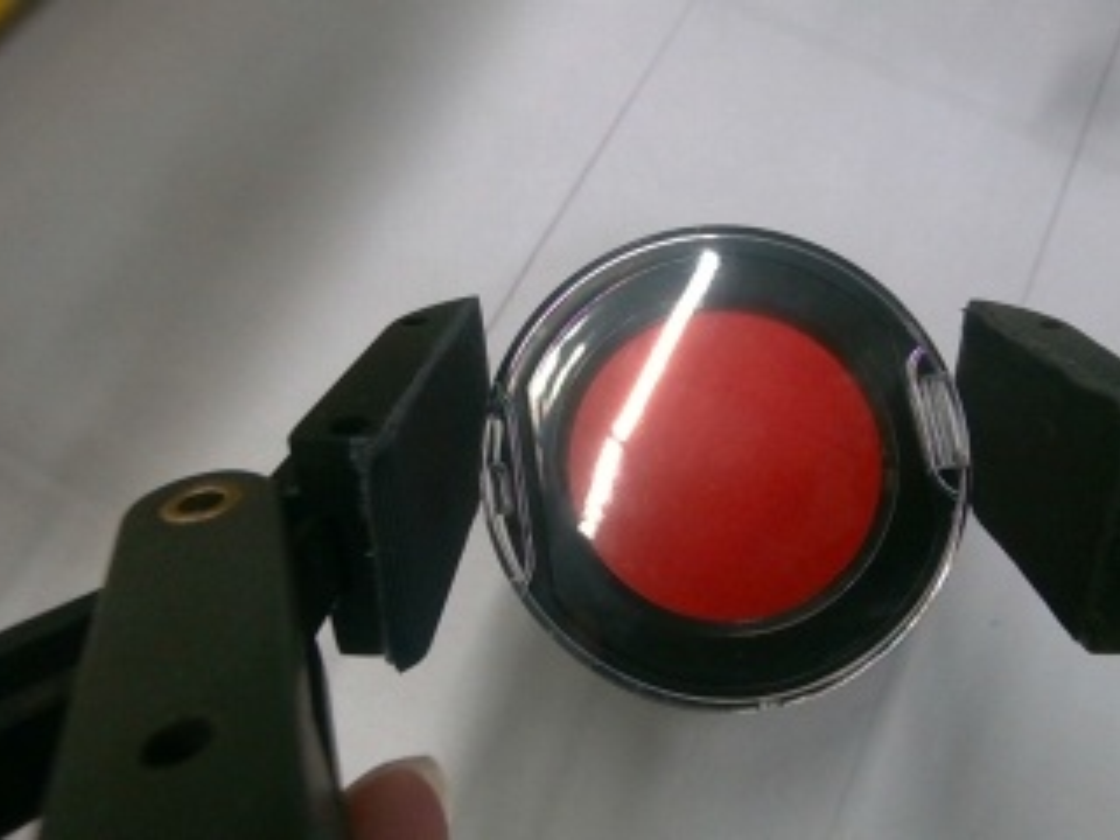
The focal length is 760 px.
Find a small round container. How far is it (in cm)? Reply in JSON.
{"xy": [726, 474], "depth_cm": 9.0}
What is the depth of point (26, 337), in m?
0.14
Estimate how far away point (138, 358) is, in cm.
14.0
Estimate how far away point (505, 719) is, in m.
0.12
